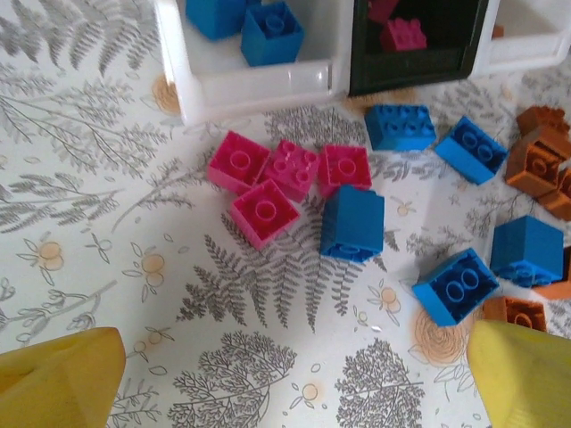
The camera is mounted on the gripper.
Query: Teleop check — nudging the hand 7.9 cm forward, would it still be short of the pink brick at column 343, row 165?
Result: yes
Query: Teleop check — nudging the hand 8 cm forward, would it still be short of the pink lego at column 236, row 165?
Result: yes
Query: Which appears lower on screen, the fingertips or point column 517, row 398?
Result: Point column 517, row 398 is lower in the 2D image.
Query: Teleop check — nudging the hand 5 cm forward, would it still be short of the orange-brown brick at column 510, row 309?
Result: yes
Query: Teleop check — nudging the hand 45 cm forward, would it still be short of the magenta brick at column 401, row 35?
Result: no
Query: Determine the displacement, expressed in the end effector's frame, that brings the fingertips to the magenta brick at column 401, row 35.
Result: Measured from the fingertips in the end effector's frame, the magenta brick at column 401, row 35 lies 95 mm right, 81 mm up and 266 mm forward.
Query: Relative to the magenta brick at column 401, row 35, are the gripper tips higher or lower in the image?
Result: The gripper tips are lower in the image.
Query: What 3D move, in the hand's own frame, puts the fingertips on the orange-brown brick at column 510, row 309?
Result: Move the gripper 153 mm right, 93 mm down and 118 mm forward.
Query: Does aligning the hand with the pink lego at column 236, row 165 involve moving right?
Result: no
